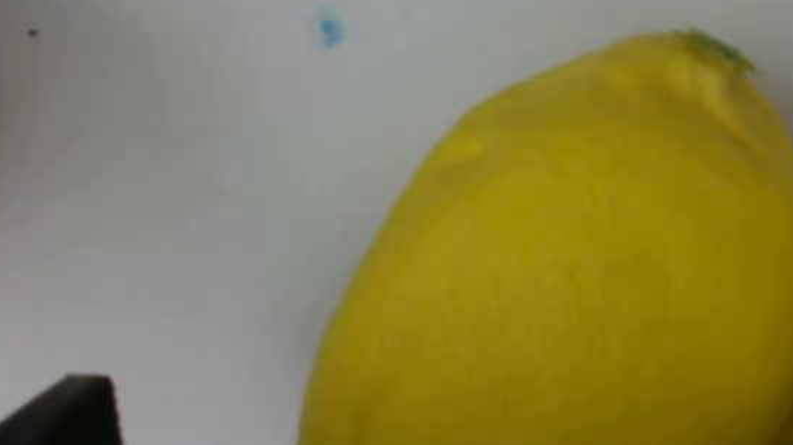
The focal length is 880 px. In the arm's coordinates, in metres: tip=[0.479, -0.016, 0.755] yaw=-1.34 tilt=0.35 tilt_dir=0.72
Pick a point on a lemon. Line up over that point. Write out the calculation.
Lemon: pixel (590, 323)
Going straight down, the gripper lands at: (463, 416)
Error right in the image ≈ 0.017 m
Error up in the image ≈ 0.019 m
Image right, in the arm's axes = (cos(yaw), sin(yaw)) = (cos(-1.34), sin(-1.34)) = (0.229, -0.973)
Image up, in the arm's axes = (-sin(yaw), cos(yaw)) = (0.973, 0.229)
Move = error right × image right + error up × image up = 0.017 × (0.229, -0.973) + 0.019 × (0.973, 0.229) = (0.022, -0.012) m
New position = tip + move = (0.479, -0.016) + (0.022, -0.012) = (0.501, -0.028) m
Length of the move = √(0.022² + (-0.012)²) = 0.025 m
Lined up before moving (within 0.02 m)? 0.025 ≥ 0.02, so no
